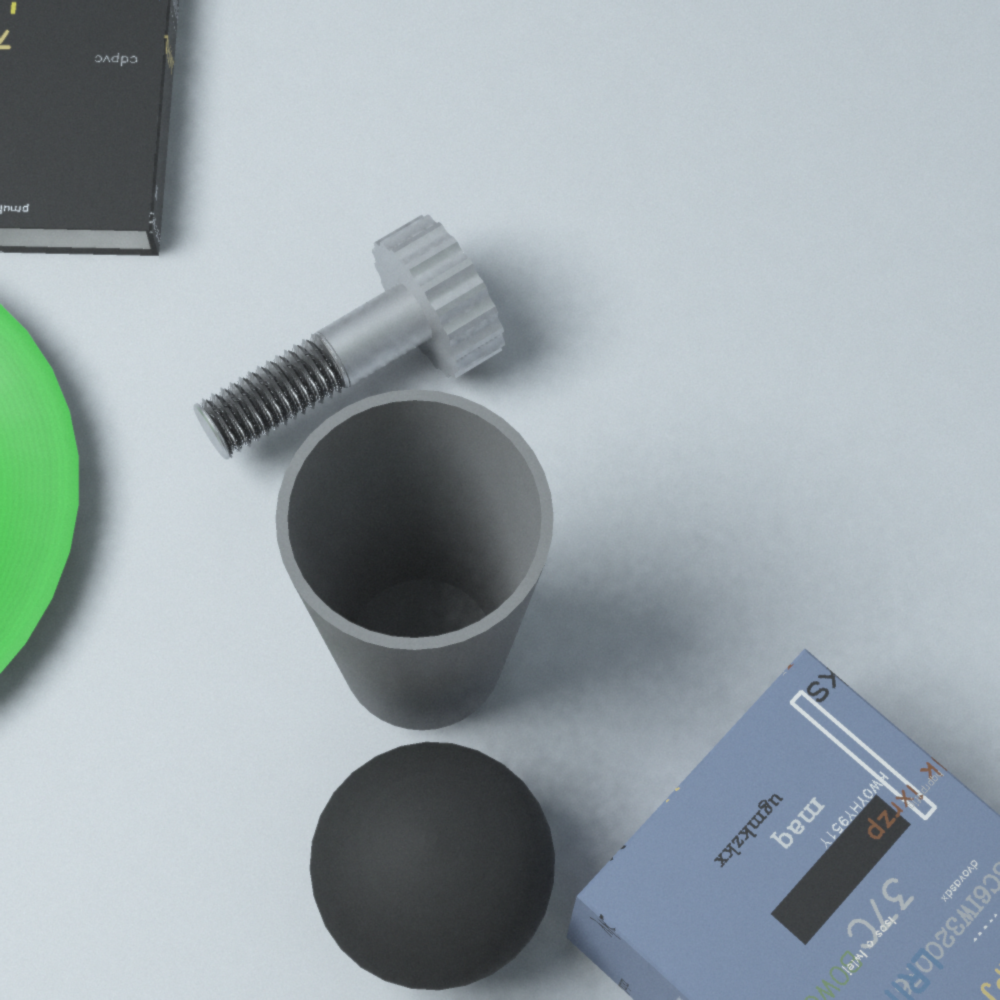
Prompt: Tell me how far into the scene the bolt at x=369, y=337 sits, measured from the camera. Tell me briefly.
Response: Around 0.657 metres.

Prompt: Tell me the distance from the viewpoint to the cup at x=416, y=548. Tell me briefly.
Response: 0.641 metres, roughly.

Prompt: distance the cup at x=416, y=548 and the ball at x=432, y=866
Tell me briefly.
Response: Looks like 0.109 metres.

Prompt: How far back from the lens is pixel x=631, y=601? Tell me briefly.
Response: Close to 0.664 metres.

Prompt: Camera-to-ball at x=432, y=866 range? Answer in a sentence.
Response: I'd say 0.568 metres.

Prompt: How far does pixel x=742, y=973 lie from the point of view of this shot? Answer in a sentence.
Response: It's roughly 0.562 metres from the lens.

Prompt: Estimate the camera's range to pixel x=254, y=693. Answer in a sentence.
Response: I'd say 0.652 metres.

